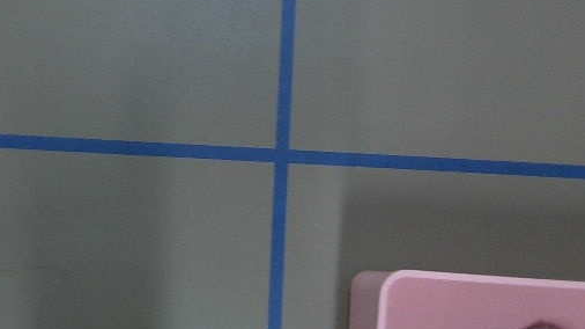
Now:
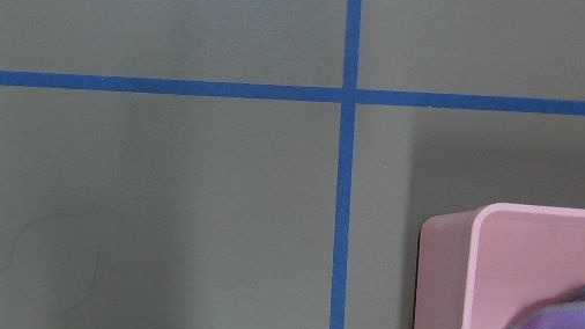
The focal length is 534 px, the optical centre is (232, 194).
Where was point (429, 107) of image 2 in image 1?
[358, 166]
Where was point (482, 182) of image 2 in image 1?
[409, 238]
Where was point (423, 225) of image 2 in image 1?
[352, 280]
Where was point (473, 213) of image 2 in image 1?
[383, 279]
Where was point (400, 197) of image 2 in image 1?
[332, 253]
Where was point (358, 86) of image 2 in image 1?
[290, 146]
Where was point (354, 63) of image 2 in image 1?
[287, 125]
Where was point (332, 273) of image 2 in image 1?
[267, 327]
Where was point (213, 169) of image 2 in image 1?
[152, 226]
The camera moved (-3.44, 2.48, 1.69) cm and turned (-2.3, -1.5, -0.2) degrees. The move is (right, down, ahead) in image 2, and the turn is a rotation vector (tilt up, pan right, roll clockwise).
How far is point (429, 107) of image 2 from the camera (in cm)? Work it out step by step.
In image 1: (358, 166)
Lens distortion: small
Without the rotation = (358, 166) rotated by (2.3, 1.5, 0.2) degrees = (373, 145)
Parallax in x = 373 - 429 = -56 px
Pixels from centre = 373 - 232 = 141 px
Depth = (focal length * move right - pixels from centre * move ahead) / parallax = (534 * (-3.44) - 141 * 1.69) / (-56) = (-1836.96 - 238.29) / (-56) = -2075.25 / (-56) = 37.1 cm
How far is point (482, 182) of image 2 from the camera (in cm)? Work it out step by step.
In image 1: (409, 238)
Lens distortion: small
Without the rotation = (409, 238) rotated by (2.3, 1.5, 0.2) degrees = (424, 217)
Parallax in x = 424 - 482 = -58 px
Pixels from centre = 424 - 232 = 192 px
Depth = (focal length * move right - pixels from centre * move ahead) / parallax = (534 * (-3.44) - 192 * 1.69) / (-58) = (-1836.96 - 324.48) / (-58) = -2161.44 / (-58) = 37.3 cm
